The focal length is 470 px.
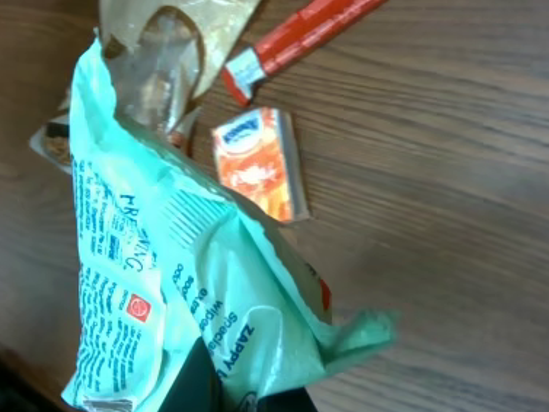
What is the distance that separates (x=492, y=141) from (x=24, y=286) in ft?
1.45

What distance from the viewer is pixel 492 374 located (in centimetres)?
27.5

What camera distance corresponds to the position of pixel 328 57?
315 mm

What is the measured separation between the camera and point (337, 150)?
0.31 meters

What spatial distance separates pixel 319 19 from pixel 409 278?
175 millimetres

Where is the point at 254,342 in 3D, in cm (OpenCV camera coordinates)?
(-0.4, 2.3, 7.9)

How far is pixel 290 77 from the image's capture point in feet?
1.07

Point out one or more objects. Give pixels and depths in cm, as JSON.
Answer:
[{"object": "packet", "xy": [160, 272], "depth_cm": 9.6}]

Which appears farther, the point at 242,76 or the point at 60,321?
the point at 60,321

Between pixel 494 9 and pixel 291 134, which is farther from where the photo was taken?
pixel 291 134

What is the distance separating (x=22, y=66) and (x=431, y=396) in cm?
46.8

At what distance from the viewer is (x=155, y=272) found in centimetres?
9.8

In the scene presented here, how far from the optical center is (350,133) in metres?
0.31

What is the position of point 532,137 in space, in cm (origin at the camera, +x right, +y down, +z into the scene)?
(14.0, -3.7, 26.3)

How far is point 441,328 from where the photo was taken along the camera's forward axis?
0.29 metres

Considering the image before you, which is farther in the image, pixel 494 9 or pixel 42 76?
pixel 42 76

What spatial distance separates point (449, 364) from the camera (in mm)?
286

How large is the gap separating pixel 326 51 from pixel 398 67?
1.96 inches
